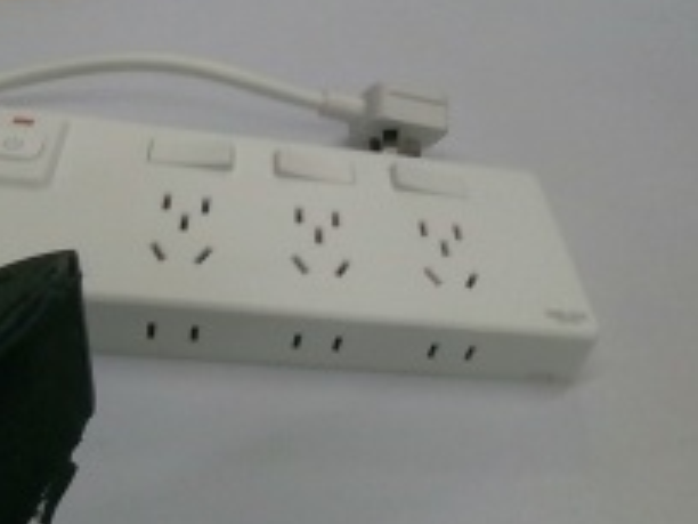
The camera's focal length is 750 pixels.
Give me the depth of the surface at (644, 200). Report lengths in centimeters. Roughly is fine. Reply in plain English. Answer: Along the camera's viewing axis, the surface at (644, 200) is 35cm out.
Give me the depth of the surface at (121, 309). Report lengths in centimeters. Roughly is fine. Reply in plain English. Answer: Seen from the camera, the surface at (121, 309) lies at a depth of 21cm.
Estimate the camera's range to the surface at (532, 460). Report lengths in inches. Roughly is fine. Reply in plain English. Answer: The z-distance from the camera to the surface at (532, 460) is 9in.
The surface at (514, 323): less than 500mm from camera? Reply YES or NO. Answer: YES.
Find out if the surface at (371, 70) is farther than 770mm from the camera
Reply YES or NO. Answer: NO.
